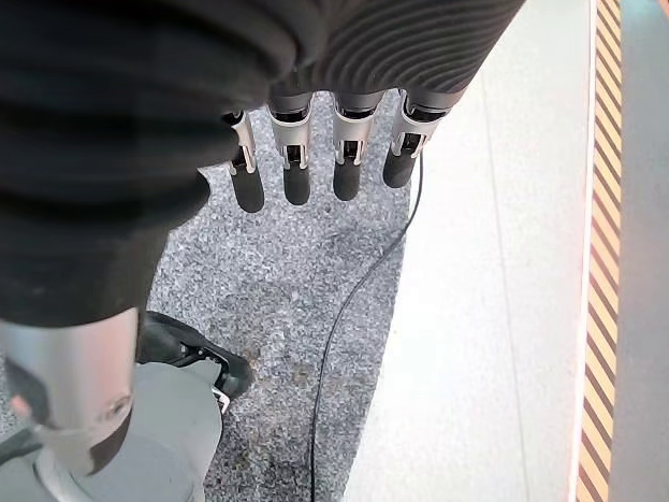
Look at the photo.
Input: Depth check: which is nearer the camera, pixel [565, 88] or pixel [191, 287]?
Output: pixel [191, 287]
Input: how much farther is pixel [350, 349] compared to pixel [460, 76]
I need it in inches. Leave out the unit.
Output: 17.7
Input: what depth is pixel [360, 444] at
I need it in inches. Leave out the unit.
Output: 21.0
